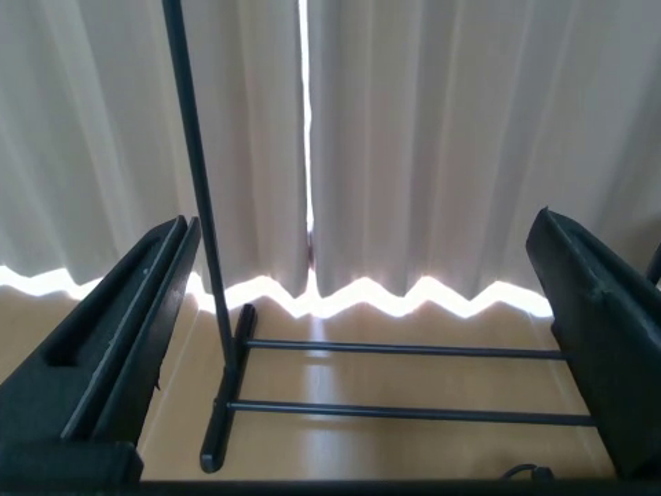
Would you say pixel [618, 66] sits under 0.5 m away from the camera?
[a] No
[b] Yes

a

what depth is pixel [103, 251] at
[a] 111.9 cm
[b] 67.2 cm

a

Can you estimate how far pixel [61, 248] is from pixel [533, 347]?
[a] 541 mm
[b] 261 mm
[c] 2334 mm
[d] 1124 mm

d

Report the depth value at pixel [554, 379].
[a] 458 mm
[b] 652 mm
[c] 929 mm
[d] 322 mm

c

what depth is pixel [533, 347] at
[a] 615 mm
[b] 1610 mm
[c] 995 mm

c

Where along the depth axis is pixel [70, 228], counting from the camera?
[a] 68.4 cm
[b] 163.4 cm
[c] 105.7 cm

c

